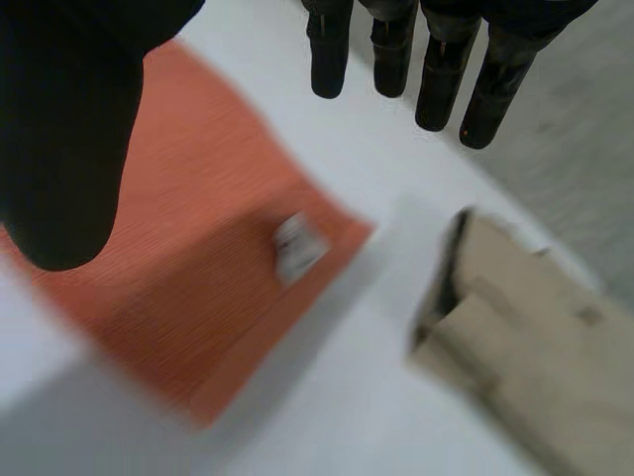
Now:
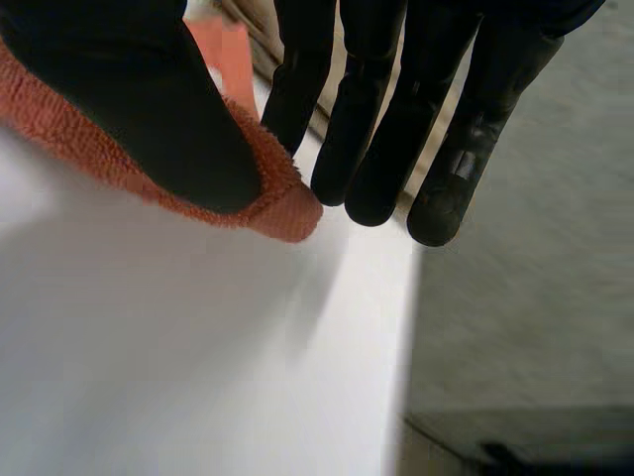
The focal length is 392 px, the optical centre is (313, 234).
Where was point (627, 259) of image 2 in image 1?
out of view
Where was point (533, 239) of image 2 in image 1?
out of view
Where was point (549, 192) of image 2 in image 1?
out of view
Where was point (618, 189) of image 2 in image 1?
out of view
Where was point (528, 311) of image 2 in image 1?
out of view
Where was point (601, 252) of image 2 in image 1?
out of view
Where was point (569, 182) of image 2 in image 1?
out of view
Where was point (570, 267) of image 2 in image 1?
out of view
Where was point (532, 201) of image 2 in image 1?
out of view
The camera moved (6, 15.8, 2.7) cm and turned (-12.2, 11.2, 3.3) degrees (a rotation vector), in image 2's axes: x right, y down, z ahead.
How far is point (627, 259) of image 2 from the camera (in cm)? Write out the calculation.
Match in image 1: out of view, so can't triangulate
Depth ≈ 66.8 cm
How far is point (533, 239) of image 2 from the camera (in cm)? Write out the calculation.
Match in image 1: out of view, so can't triangulate
Depth ≈ 72.5 cm
